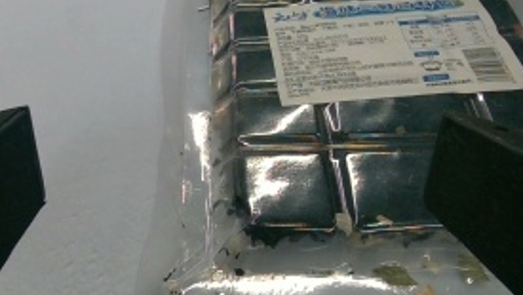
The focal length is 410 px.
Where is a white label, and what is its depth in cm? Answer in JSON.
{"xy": [398, 44], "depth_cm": 16.5}
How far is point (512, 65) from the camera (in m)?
0.155
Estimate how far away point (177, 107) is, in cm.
18.3
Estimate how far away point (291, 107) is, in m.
0.153
